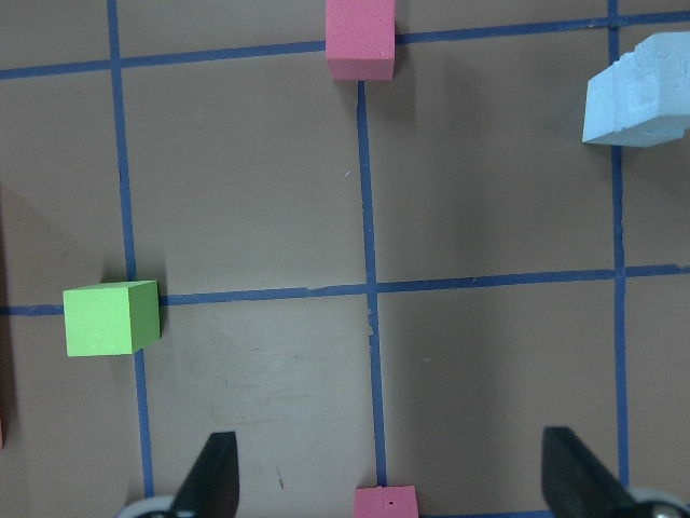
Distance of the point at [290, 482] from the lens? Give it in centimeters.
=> Estimated at 50.9cm.
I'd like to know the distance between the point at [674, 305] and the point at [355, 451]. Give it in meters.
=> About 0.343m, straight-line.
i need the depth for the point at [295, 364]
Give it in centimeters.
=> Around 50.3cm.
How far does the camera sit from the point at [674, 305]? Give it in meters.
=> 0.483m.
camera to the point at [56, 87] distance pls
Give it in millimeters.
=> About 498mm from the camera.
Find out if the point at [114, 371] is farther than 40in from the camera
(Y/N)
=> N
